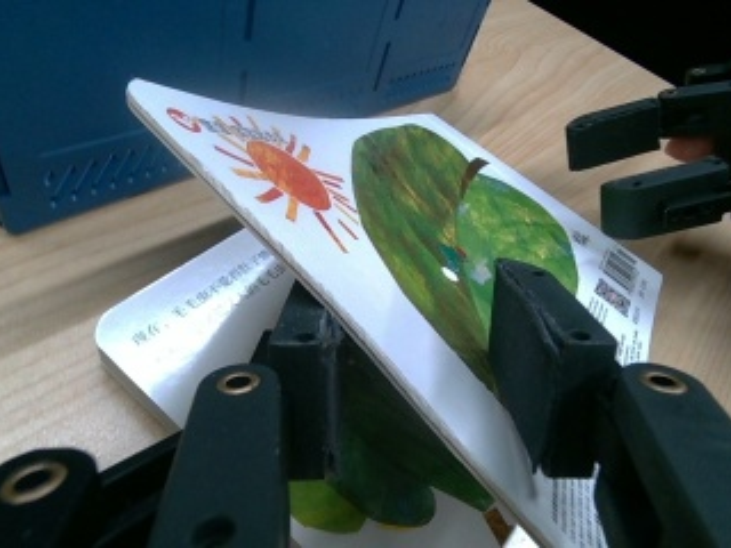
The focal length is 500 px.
Quick one: depth of the spot at pixel <686, 135>? Tell me briefly.
Roughly 22.0 centimetres.
Quick one: depth of the white page at <195, 332>? Tell me briefly.
Roughly 14.2 centimetres.
Quick one: depth of the spot at pixel <656, 334>? Tell me briefly.
Roughly 21.1 centimetres.
Quick one: depth of the spot at pixel <279, 396>? Tell me briefly.
Roughly 6.7 centimetres.
Quick one: depth of the spot at pixel <489, 87>? Tell me briefly.
Roughly 32.9 centimetres.
Quick one: depth of the spot at pixel <389, 81>? Tell me briefly.
Roughly 25.2 centimetres.
Estimate how far the spot at pixel <656, 334> lies from the white page at <195, 332> in the physical scene. Tell me briefly.
Approximately 18.8 centimetres.
Distance of the spot at pixel <716, 97> from the lens? Tell me briefly.
About 20.7 centimetres from the camera.
